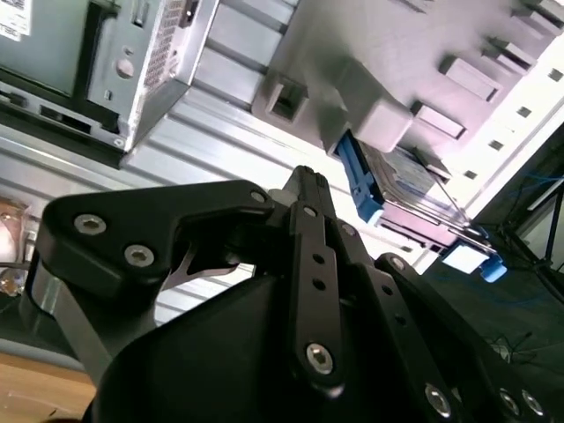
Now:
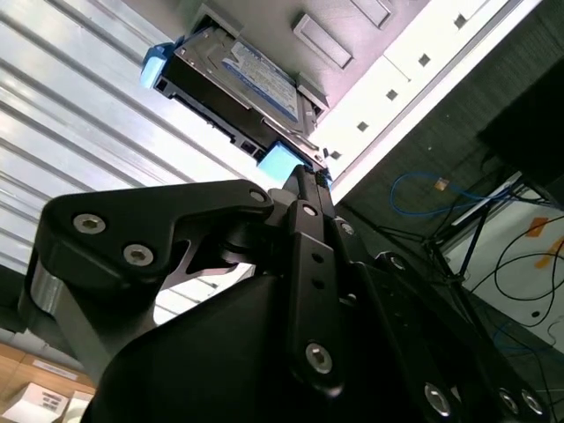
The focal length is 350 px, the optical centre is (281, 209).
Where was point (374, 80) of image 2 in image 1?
[481, 138]
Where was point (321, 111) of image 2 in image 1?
[447, 180]
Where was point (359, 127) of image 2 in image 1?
[467, 175]
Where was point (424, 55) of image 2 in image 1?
[526, 109]
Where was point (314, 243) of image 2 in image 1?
on the gripper
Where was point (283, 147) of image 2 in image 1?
[466, 246]
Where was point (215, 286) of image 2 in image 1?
hidden
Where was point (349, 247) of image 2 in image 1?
on the gripper
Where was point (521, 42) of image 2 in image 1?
out of view
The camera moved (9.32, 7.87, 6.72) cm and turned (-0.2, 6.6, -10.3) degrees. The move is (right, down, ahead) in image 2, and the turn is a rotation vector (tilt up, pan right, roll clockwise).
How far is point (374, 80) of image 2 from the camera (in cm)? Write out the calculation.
Same point in image 1: (481, 138)
Lens distortion: small
With the camera's turn undone = (481, 138) rotated by (0.2, -6.6, 10.3) degrees = (440, 172)
Parallax in y = 172 − 80 = 92 px
Pixels from centre = 172 − 209 = -37 px
Depth = (focal length × move down − pixels from centre × move ahead) / parallax = (350 × 7.87 − (-37) × 6.72) / 92 = (2754.5 − (-248.64)) / 92 = 3003.14 / 92 = 32.6 cm
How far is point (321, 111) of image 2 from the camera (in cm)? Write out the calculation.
Same point in image 1: (447, 180)
Lens distortion: small
With the camera's turn undone = (447, 180) rotated by (0.2, -6.6, 10.3) degrees = (403, 205)
Parallax in y = 205 − 111 = 94 px
Pixels from centre = 205 − 209 = -4 px
Depth = (focal length × move down − pixels from centre × move ahead) / parallax = (350 × 7.87 − (-4) × 6.72) / 94 = (2754.5 − (-26.88)) / 94 = 2781.38 / 94 = 29.6 cm
